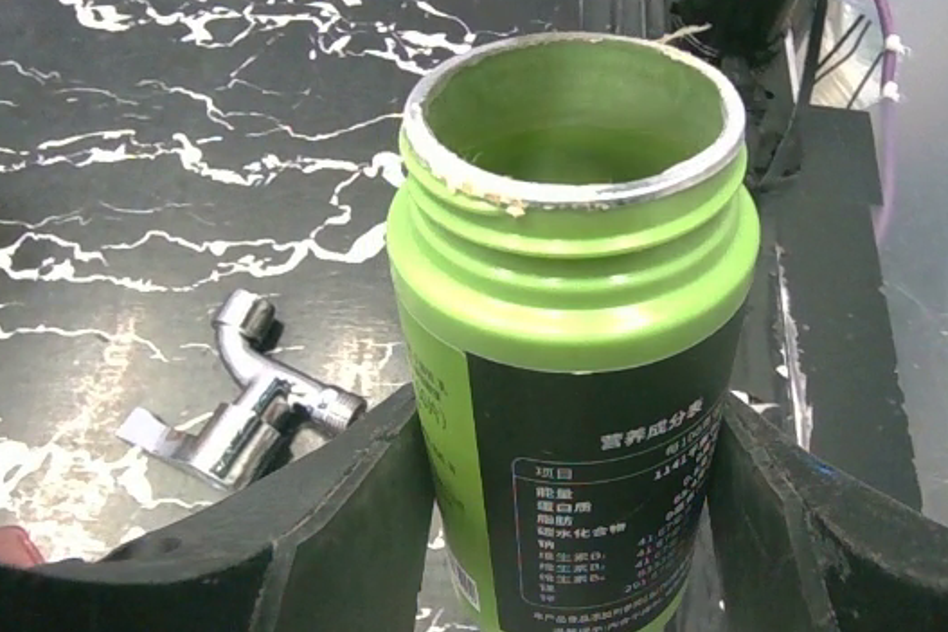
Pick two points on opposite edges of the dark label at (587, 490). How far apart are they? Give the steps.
Real span ≈ 3.4 cm
Edge pixels: (484, 503), (707, 476)
Span in pixels = √((707 - 484)² + (503 - 476)²) = 225 px
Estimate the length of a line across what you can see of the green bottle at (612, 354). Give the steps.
Real span ≈ 4.2 cm
Edge pixels: (404, 324), (729, 371)
Span in pixels = √((729 - 404)² + (371 - 324)²) = 328 px
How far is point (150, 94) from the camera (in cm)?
40.2
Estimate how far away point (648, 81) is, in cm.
10.6
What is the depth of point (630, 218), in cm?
8.1
